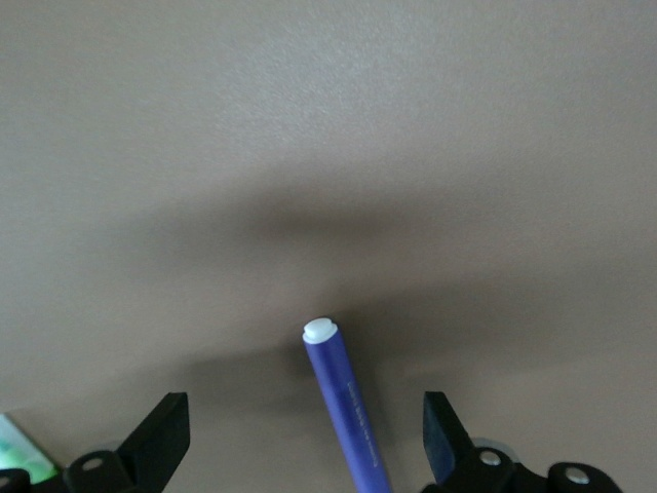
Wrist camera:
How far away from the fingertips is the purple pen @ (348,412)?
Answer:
Approx. 20 mm.
